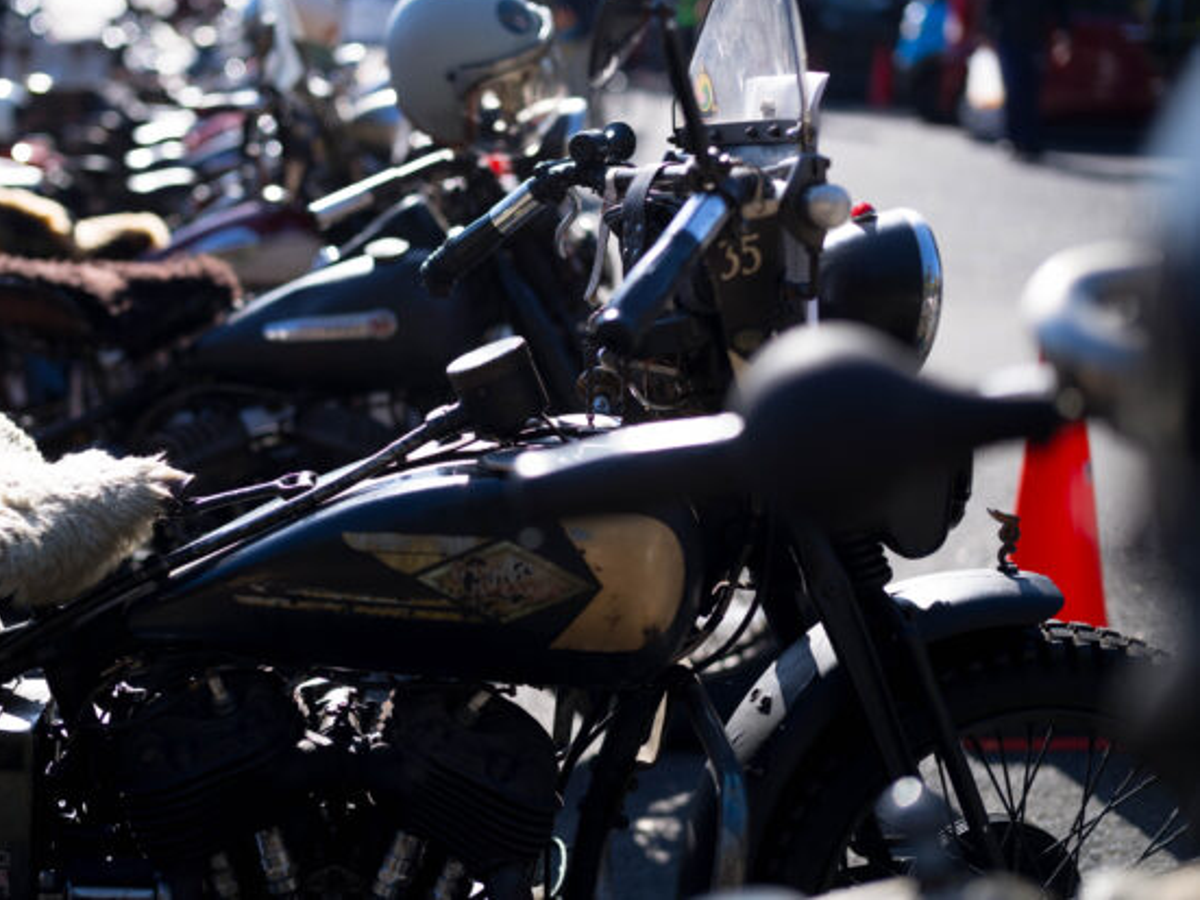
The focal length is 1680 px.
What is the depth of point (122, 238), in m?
5.992
